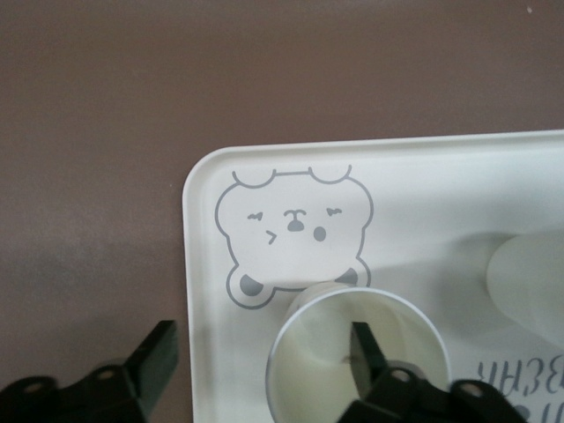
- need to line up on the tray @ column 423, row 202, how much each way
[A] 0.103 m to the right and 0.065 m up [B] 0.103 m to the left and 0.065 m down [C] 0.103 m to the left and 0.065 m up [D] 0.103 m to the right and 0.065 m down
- A
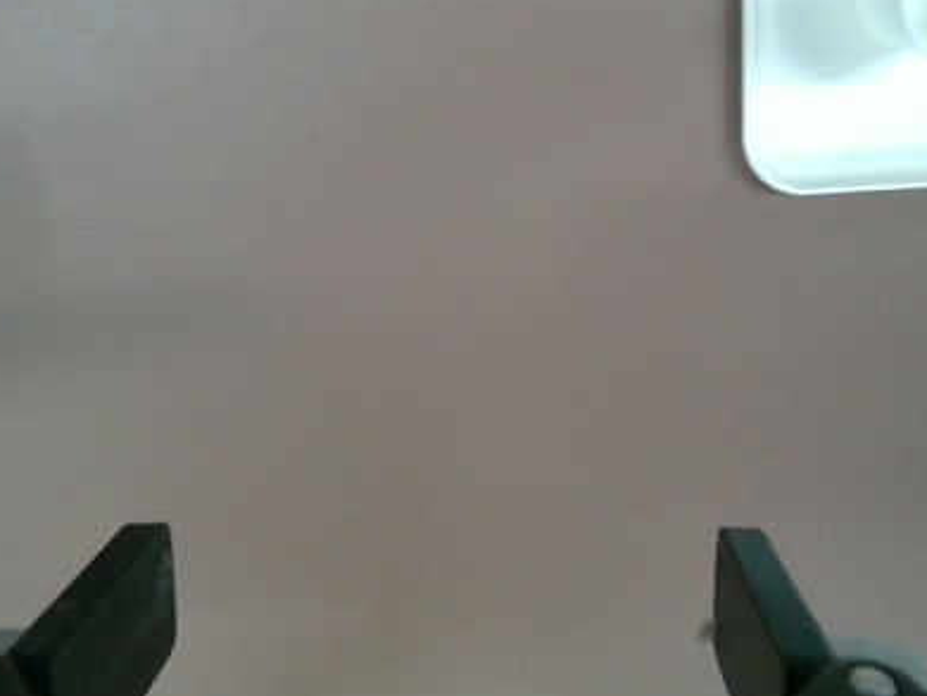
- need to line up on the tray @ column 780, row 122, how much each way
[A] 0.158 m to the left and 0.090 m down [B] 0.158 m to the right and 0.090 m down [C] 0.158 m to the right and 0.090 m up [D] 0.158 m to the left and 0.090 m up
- C
